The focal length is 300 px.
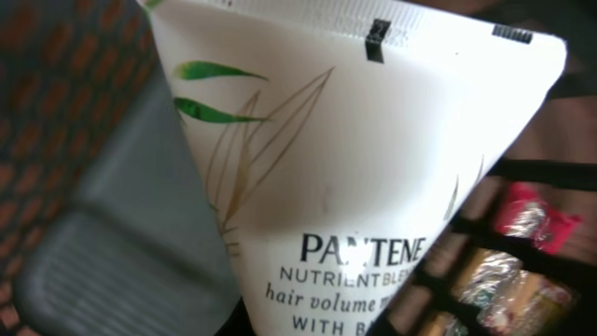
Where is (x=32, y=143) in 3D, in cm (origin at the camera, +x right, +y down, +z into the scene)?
(-22.7, -2.2, 25.3)

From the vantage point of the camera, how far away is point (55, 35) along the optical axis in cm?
22.5

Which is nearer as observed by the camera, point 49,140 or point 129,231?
point 49,140

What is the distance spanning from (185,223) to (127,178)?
0.248ft

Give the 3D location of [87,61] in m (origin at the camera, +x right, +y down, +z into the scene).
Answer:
(-0.181, -0.092, 0.254)

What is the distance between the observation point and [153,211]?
0.319m

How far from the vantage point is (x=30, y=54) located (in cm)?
21.8

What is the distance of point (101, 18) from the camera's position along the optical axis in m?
0.245

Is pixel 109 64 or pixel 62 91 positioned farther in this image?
pixel 109 64

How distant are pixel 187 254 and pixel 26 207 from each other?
0.156m

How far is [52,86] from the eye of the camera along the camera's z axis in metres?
0.242

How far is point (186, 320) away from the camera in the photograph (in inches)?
13.10

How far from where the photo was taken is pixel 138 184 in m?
0.316

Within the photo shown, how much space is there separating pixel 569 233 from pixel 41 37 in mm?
564

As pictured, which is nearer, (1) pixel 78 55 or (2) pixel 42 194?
(1) pixel 78 55

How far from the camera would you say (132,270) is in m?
0.323

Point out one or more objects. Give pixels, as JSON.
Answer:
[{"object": "Pantene tube", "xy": [373, 168]}]

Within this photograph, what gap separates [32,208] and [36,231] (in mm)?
33
